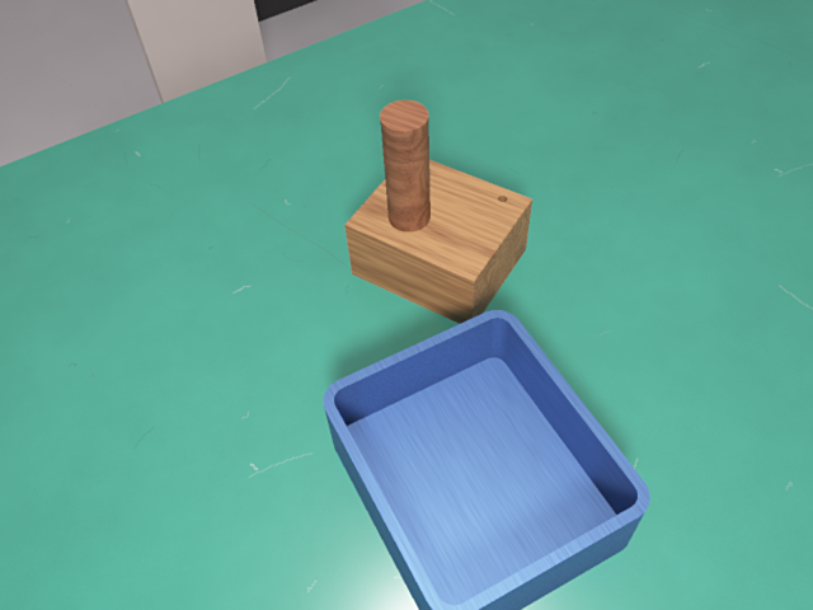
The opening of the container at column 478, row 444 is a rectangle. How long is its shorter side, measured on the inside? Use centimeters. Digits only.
9
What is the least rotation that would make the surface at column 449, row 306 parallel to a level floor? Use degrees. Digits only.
90
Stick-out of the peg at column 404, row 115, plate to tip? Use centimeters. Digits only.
6
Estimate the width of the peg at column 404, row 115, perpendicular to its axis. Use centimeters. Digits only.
2
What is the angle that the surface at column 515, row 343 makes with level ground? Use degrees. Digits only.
89
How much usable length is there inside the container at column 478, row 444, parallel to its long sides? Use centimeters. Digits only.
10
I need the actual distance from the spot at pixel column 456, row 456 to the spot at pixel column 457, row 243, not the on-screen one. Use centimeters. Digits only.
10
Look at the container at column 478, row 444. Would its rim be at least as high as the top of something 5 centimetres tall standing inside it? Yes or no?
no
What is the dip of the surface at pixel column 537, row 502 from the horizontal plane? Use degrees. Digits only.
0
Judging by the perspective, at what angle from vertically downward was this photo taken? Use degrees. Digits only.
37
